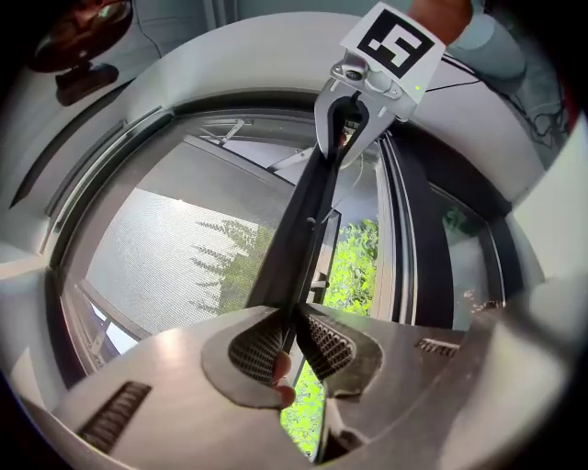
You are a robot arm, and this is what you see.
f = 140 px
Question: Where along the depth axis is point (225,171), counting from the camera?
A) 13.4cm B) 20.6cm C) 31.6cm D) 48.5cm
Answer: D) 48.5cm

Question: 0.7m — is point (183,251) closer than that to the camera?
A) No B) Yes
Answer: B) Yes

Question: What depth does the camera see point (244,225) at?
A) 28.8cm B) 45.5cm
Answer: B) 45.5cm

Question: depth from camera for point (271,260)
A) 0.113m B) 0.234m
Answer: A) 0.113m

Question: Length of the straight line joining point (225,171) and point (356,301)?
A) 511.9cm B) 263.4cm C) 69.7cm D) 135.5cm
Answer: C) 69.7cm

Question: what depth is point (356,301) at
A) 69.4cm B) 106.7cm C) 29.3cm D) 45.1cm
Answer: D) 45.1cm

